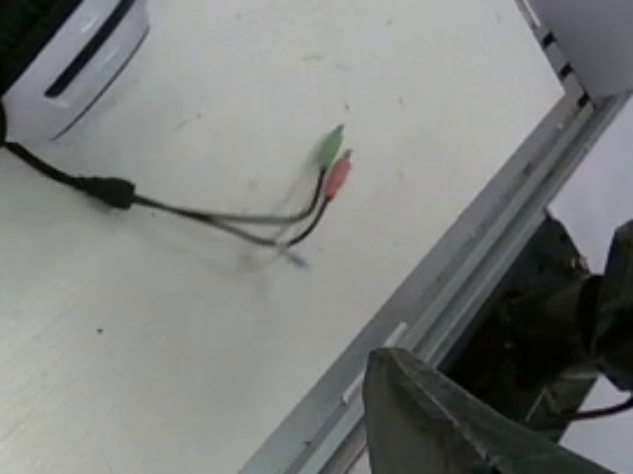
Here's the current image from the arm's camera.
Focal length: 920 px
Quick one: depth of the point at (26,253)? Use centimeters.
40.1 centimeters.

Quick one: depth of the plugs at (325,159)? Use centimeters.
54.8 centimeters.

Quick one: depth of the point at (309,267)? Use centimeters.
51.9 centimeters.

Quick one: depth of the point at (351,274)? Use centimeters.
54.3 centimeters.

Quick one: depth of the point at (412,75)? Use centimeters.
62.5 centimeters.

Quick one: depth of the point at (517,337)? Use centimeters.
59.9 centimeters.

